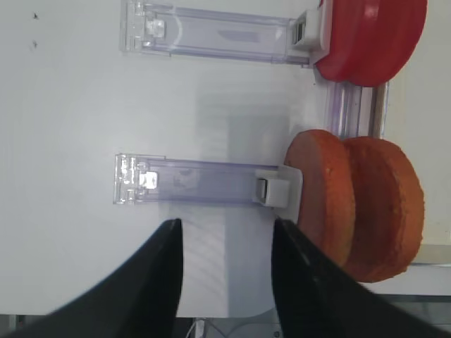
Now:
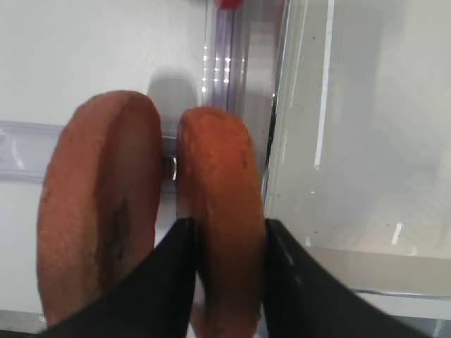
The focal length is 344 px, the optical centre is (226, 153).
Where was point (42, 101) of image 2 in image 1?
[221, 146]
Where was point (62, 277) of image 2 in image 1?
[341, 213]
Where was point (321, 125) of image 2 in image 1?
hidden
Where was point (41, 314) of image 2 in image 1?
[193, 316]
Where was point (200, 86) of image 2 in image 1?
hidden
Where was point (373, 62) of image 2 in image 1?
[420, 118]
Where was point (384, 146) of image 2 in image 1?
[430, 169]
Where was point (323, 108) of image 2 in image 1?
hidden
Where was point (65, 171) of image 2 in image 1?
[335, 160]
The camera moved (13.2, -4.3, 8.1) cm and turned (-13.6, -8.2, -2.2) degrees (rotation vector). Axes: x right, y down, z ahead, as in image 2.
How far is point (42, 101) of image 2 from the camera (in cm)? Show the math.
In image 1: (221, 146)
Lens distortion: small
Without the rotation = (221, 146) rotated by (13.6, 8.2, 2.2) degrees = (273, 63)
Disparity in x = 273 - 42 = 231 px
Pixels from centre = 273 - 226 = 47 px
Depth = (focal length * move right - pixels from centre * move ahead) / disparity = (344 * 13.2 - 47 * 8.1) / 231 = (4540.8 - 380.7) / 231 = 4160.1 / 231 = 18.0 cm
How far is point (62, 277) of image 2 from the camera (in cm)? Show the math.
In image 1: (341, 213)
Lens distortion: small
Without the rotation = (341, 213) rotated by (13.6, 8.2, 2.2) degrees = (396, 137)
Disparity in x = 396 - 62 = 334 px
Pixels from centre = 396 - 226 = 170 px
Depth = (focal length * move right - pixels from centre * move ahead) / disparity = (344 * 13.2 - 170 * 8.1) / 334 = (4540.8 - 1377) / 334 = 3163.8 / 334 = 9.5 cm
